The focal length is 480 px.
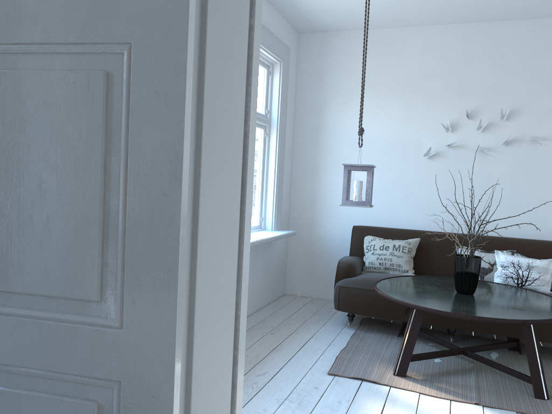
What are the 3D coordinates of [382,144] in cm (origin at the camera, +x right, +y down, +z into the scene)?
(107, -72, 482)

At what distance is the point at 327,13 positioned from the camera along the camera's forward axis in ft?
14.6

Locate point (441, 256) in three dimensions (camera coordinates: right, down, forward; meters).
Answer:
(1.52, 0.37, 4.41)

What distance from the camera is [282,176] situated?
4.72 meters

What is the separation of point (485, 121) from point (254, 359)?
121 inches

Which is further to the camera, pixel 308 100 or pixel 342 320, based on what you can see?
pixel 308 100

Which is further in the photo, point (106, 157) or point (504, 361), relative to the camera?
point (504, 361)

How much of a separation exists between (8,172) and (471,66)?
4414 millimetres

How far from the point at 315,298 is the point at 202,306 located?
413 cm

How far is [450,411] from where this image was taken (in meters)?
2.67

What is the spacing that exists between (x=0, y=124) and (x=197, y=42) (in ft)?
1.55

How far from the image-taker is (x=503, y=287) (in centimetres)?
371

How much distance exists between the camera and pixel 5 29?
1.04m

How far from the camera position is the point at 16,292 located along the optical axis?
1.07 metres

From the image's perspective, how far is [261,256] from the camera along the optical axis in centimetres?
454

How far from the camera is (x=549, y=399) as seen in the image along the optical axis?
9.37ft

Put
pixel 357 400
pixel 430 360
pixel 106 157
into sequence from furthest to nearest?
1. pixel 430 360
2. pixel 357 400
3. pixel 106 157

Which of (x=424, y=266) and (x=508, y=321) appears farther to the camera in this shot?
(x=424, y=266)

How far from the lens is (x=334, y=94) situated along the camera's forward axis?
497cm

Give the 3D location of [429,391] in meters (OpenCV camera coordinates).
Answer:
(0.93, 1.07, 2.90)

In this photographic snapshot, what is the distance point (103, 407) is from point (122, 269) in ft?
1.03

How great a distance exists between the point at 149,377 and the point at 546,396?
274 cm

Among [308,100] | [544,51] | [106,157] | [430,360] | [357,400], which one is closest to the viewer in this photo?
[106,157]
